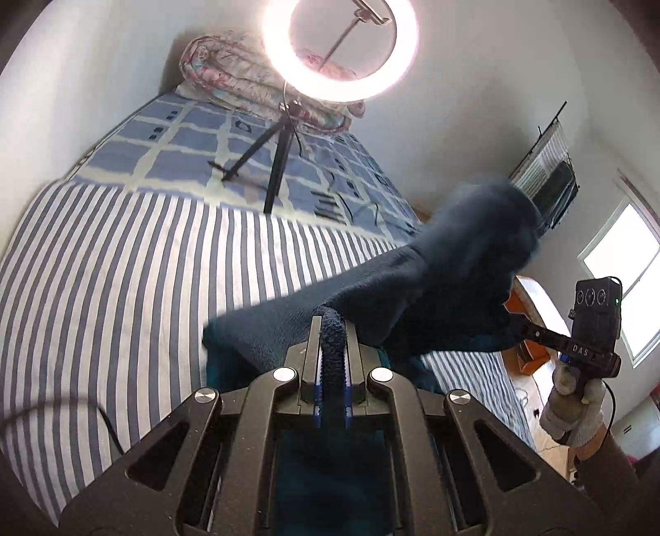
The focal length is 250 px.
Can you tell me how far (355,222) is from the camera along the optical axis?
59.2 cm

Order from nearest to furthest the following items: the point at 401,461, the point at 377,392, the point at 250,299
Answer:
the point at 401,461, the point at 377,392, the point at 250,299

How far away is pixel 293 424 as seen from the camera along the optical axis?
65 mm

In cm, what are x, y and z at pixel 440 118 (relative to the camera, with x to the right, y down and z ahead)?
(81.2, -105.1, 151.1)

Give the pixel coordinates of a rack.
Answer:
(549, 182)

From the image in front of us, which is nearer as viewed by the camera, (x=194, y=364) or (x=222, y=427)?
(x=222, y=427)

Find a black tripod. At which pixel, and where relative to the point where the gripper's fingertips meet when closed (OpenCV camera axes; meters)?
(277,166), offset (-0.087, -0.198, 0.271)

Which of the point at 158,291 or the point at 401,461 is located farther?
the point at 158,291

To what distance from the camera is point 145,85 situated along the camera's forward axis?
377 mm

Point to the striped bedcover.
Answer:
(124, 289)

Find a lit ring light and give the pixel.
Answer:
(340,45)

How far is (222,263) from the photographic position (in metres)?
0.317

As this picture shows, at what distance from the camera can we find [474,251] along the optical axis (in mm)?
157

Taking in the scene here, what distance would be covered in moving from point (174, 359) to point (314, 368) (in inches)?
8.03

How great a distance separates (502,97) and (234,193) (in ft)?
7.267

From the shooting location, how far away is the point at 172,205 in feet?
1.072

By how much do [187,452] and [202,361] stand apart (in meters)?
0.213

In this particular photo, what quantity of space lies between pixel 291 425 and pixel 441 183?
2.295 metres

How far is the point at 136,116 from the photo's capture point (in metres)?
0.430

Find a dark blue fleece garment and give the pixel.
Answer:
(433, 280)

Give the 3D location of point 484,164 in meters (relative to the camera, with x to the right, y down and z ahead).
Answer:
(1.422, -0.906, 1.901)

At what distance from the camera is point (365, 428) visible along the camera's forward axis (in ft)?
0.214
